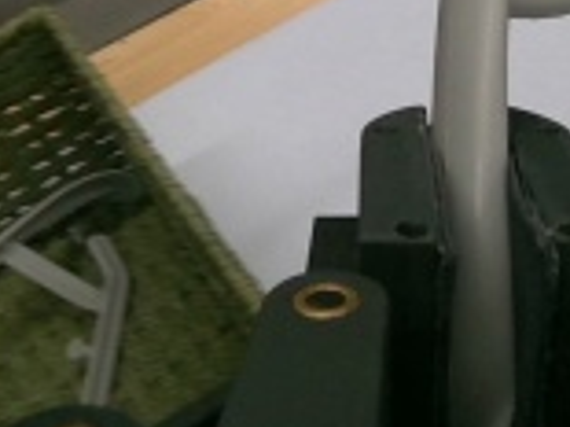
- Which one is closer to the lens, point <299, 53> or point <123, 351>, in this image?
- Between point <299, 53> and point <123, 351>, the one closer to the camera is point <123, 351>.
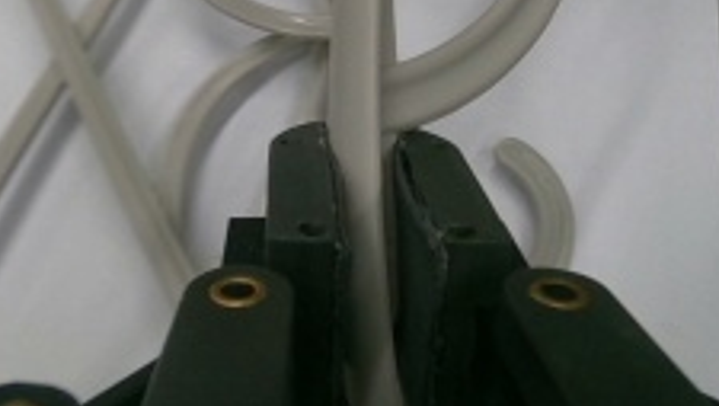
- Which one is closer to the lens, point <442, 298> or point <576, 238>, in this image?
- Between point <442, 298> and point <576, 238>, the one closer to the camera is point <442, 298>.
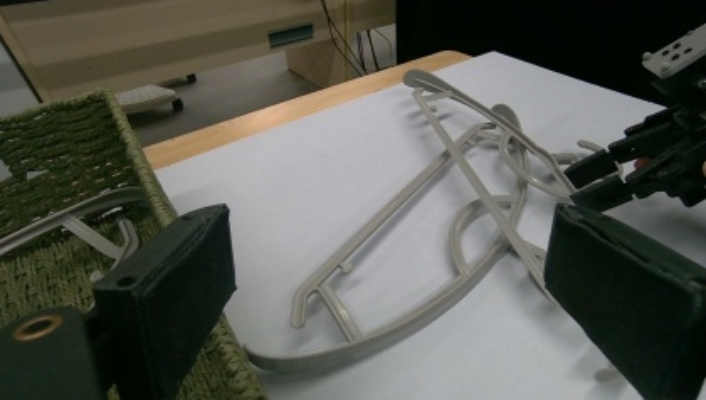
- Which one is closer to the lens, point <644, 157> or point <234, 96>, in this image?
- Between point <644, 157> and point <234, 96>, the one closer to the camera is point <644, 157>.
